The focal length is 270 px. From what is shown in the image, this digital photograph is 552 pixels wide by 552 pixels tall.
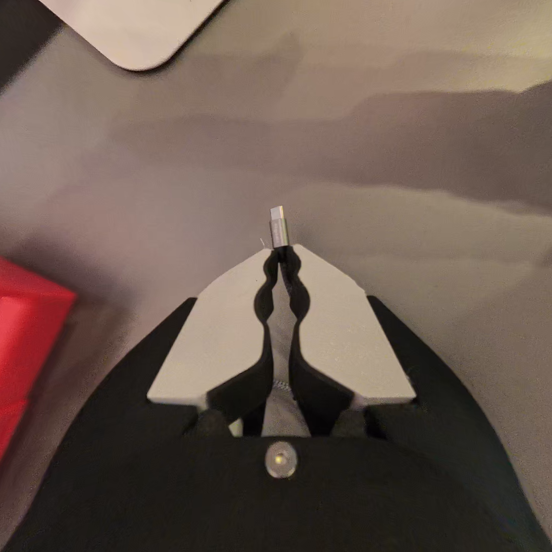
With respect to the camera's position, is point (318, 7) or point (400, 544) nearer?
point (400, 544)

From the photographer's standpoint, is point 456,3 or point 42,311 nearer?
point 42,311

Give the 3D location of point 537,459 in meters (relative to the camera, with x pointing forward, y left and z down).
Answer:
(0.154, -0.155, 0.108)

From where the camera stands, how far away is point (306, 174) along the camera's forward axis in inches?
6.94

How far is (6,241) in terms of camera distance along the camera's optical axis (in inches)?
7.34

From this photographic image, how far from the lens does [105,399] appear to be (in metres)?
0.064

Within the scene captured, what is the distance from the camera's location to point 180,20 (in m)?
0.184

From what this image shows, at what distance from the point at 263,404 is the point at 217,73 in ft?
0.732

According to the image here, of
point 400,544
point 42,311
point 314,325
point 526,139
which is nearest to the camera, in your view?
point 400,544

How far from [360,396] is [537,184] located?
20.1cm

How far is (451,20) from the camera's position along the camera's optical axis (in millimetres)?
177

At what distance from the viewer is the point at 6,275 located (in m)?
0.144

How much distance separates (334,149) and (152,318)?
0.537 feet

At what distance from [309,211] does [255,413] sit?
0.133m

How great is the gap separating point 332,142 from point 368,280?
0.095 m

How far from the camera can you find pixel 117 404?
0.063 m

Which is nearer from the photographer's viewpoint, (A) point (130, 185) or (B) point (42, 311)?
(B) point (42, 311)

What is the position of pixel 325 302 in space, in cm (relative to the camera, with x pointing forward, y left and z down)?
(9.1, -1.7, 0.9)

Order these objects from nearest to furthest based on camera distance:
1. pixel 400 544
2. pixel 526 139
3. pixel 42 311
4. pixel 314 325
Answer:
pixel 400 544
pixel 314 325
pixel 42 311
pixel 526 139

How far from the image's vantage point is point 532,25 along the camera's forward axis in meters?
0.173

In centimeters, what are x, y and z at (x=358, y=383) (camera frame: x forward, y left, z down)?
(6.6, -2.1, 2.7)

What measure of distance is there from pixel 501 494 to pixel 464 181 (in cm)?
17.8

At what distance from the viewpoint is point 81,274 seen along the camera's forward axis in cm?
18.2
